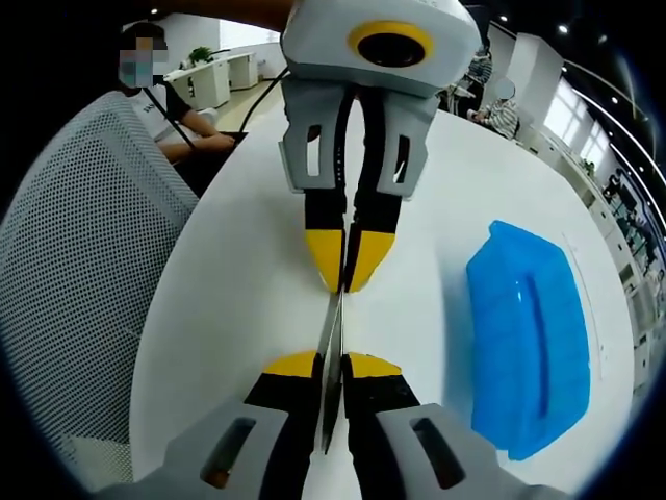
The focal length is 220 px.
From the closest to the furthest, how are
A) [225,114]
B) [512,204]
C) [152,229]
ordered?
[152,229] < [512,204] < [225,114]

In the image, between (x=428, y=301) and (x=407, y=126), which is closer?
(x=407, y=126)

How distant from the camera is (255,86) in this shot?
2.970 m

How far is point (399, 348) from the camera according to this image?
0.131 meters

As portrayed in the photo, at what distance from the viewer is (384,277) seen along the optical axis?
0.161 metres

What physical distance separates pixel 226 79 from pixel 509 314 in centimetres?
373.0

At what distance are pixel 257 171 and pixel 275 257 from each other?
0.391 feet

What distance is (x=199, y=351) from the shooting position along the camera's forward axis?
114 millimetres

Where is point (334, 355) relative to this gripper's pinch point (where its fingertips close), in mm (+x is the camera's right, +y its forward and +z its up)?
(-4, 0, -1)

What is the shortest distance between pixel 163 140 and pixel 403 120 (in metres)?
0.778

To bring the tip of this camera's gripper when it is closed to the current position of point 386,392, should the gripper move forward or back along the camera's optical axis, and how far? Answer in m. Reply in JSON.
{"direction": "back", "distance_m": 0.057}

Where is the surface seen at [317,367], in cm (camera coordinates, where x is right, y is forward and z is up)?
(-0.8, 9.3, -5.3)

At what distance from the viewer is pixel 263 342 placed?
0.125m

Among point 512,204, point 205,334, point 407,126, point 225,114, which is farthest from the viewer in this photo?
point 225,114

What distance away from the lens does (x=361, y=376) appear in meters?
0.082

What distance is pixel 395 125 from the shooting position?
0.323ft

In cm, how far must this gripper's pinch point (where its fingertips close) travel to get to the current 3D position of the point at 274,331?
4.5

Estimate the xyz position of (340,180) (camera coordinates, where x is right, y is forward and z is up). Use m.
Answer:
(0.003, 0.112, 0.039)

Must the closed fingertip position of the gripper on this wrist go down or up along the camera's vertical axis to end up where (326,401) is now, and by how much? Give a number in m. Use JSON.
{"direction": "down", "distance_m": 0.025}

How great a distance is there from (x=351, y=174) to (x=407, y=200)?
0.416 ft

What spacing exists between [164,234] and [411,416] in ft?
0.745

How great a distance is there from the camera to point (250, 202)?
7.57 inches

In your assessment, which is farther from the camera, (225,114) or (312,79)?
(225,114)

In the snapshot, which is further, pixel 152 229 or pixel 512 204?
pixel 512 204

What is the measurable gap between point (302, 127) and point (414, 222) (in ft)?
0.465

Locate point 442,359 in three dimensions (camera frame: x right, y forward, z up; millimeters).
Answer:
(75, 127, -73)

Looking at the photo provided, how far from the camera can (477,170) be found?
0.960ft
